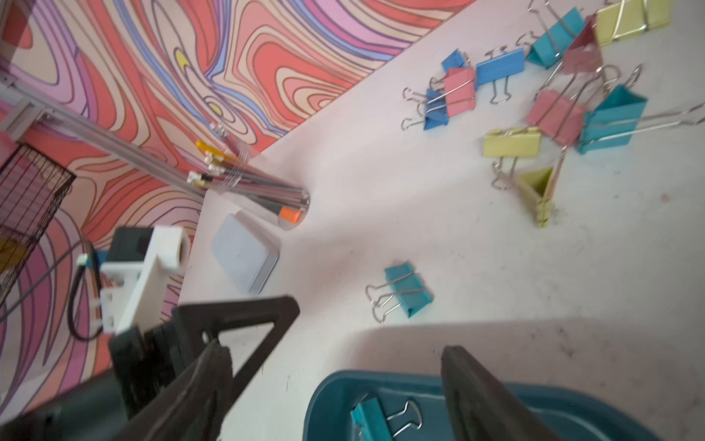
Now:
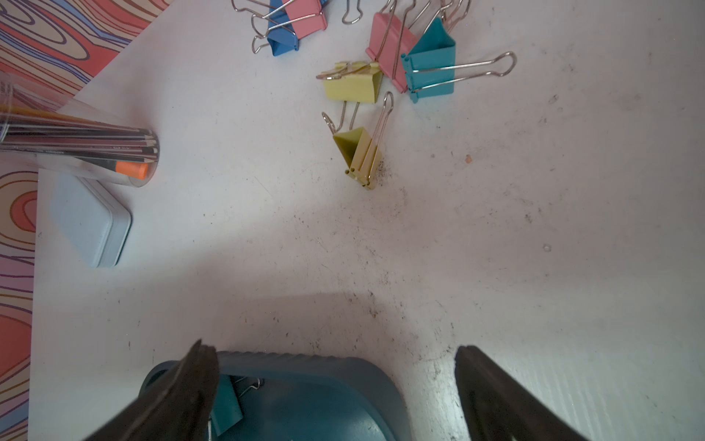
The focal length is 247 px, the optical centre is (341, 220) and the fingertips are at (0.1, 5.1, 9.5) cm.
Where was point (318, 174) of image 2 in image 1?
[477, 216]
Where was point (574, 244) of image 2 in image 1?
out of view
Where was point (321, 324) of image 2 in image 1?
[496, 360]
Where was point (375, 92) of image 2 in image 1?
[538, 147]
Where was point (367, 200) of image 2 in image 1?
[539, 238]
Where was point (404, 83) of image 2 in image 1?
[571, 138]
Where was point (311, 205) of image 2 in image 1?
[472, 243]
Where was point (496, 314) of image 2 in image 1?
out of view
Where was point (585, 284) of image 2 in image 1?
out of view
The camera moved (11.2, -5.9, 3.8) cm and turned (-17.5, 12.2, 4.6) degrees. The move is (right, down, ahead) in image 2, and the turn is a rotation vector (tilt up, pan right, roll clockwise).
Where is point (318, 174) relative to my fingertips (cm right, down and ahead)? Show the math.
Match in image 1: (477, 216)
Lens distortion: small
Corrected for the turn = (477, 216) rotated by (17.5, -12.2, -4.6) degrees = (416, 133)
Disparity in x = 416 - 318 = 98 px
Pixels from centre = 416 - 341 = 75 px
Depth = (focal length · move right - pixels from centre · move ahead) / disparity = (247 · 11.2 - 75 · 3.8) / 98 = (2766.4 - 285) / 98 = 2481.4 / 98 = 25.3 cm
Right of the camera ≈ -2.3 cm
Down from the camera ≈ -4.4 cm
From the fingertips = (right, down, depth) - fingertips = (-2.3, -4.4, 25.3) - (0.1, 5.1, 9.5) = (-2.4, -9.5, 15.8) cm
Would the fingertips close on that exact spot? no
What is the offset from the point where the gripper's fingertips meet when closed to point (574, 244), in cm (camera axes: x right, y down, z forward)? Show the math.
Match in image 1: out of view, so can't triangulate
Estimated depth ≈ 16.6 cm
Right of the camera = (x - centre x) · depth / focal length = (574 - 341) · 16.6 / 247 = 15.7 cm
Down from the camera = (y - centre y) · depth / focal length = (244 - 220) · 16.6 / 247 = 1.6 cm
From the fingertips = (right, down, depth) - fingertips = (15.7, 1.6, 16.6) - (0.1, 5.1, 9.5) = (15.6, -3.5, 7.1) cm
Would the fingertips close on that exact spot? no
